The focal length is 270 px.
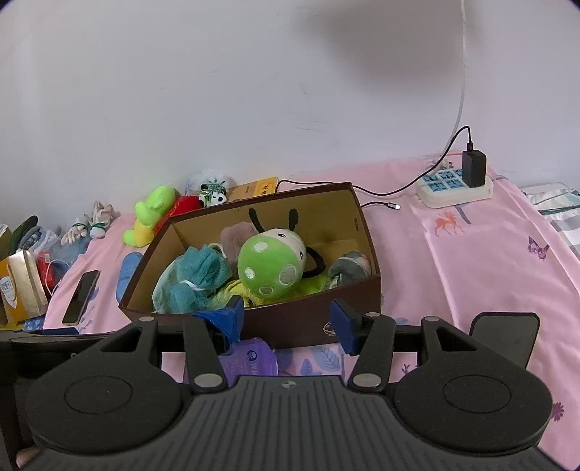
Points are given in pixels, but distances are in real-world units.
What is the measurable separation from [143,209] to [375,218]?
1.691 ft

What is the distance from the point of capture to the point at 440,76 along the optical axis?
0.505 meters

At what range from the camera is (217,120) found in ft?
1.984

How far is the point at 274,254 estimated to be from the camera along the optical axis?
28.8cm

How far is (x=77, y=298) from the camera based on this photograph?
505mm

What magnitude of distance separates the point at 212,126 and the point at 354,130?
0.350 m

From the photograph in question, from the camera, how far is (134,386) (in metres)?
0.048

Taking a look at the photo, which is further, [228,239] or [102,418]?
[228,239]

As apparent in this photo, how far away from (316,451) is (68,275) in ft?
2.731

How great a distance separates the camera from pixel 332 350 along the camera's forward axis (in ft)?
1.011

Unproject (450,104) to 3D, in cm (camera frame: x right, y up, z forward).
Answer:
(41.0, 33.8, 54.7)

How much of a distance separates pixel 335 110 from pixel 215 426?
2.138ft

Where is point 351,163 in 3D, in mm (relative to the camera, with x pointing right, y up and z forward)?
(158, 187, 671)

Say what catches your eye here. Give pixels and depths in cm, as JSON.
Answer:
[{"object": "brown cardboard box", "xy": [290, 322], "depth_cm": 27.3}, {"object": "power strip", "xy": [455, 187], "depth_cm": 45.8}, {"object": "purple soft pack", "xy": [250, 359], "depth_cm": 25.9}, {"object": "green spotted plush", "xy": [270, 266], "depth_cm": 28.4}]

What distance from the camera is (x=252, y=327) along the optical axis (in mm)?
273

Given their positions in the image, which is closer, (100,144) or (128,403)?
(128,403)

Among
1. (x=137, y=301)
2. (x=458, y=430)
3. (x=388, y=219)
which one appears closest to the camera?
(x=458, y=430)

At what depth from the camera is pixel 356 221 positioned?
1.345 feet
